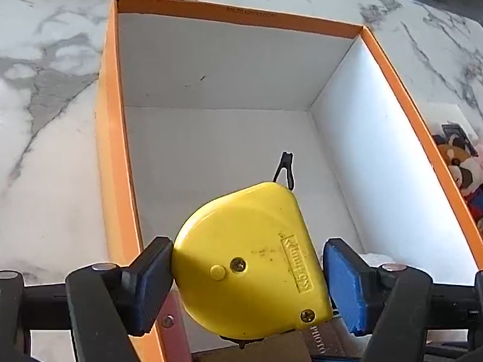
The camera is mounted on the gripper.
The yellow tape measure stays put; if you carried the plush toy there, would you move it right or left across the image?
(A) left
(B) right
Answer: (A)
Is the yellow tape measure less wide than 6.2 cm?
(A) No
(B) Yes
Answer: (B)
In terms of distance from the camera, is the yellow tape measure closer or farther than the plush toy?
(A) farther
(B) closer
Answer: (B)
